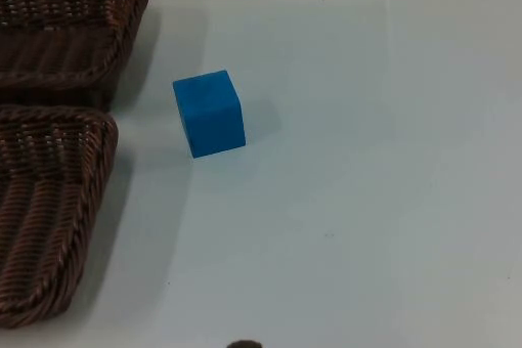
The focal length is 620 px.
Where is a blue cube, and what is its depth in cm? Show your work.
Location: (209, 113)
Opposite edges: (201, 75), (220, 151)
Span in the image = sqrt((220 - 201)^2 + (151 - 75)^2) = 78 px
Real span ≈ 6.8 cm
Depth = focal length * real span / span in the image = 620 * 6.8 / 78 = 54.1 cm
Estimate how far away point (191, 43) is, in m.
0.659
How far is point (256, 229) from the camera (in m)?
0.493
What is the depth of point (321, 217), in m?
0.499
